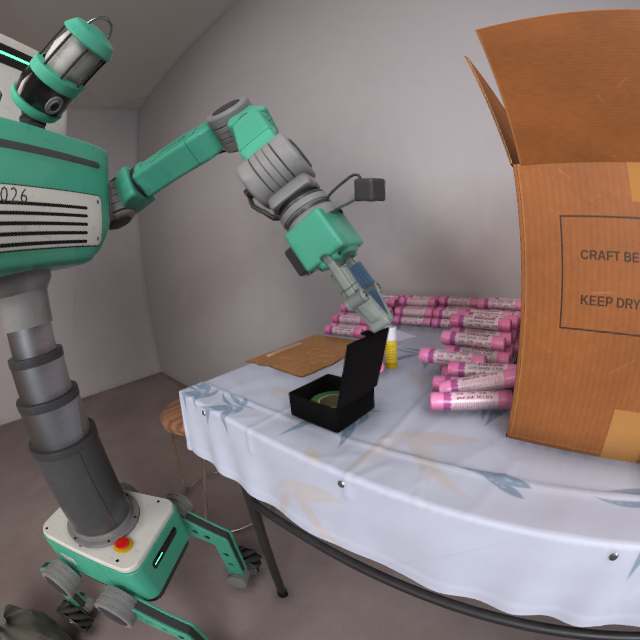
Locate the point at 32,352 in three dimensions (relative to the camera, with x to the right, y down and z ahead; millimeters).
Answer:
(-493, 56, 378)

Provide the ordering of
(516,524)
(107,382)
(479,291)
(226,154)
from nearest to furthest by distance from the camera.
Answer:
(516,524) → (479,291) → (226,154) → (107,382)

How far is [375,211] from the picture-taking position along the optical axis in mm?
985

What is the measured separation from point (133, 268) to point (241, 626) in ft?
8.826

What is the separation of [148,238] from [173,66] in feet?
4.707

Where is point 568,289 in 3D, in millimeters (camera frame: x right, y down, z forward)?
(237, -29, 234)

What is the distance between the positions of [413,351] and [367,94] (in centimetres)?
87.5

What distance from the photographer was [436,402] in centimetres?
38.5

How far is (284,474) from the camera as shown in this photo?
1.193 ft

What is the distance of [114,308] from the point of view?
2310mm

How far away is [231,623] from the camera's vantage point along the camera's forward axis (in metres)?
0.546

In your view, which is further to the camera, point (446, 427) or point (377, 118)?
point (377, 118)

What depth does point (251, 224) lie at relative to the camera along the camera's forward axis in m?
1.396

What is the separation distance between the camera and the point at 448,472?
0.889 ft

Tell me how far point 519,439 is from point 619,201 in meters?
0.274

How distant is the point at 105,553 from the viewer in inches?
15.71

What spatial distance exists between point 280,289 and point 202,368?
105.1 cm

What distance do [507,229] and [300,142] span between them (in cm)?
83.8

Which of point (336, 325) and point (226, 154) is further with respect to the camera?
point (226, 154)

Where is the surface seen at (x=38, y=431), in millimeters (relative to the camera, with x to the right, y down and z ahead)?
(-498, 197, 373)

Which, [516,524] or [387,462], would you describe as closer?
[516,524]

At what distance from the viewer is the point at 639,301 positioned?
0.180 metres

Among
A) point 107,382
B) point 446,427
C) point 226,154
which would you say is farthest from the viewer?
point 107,382
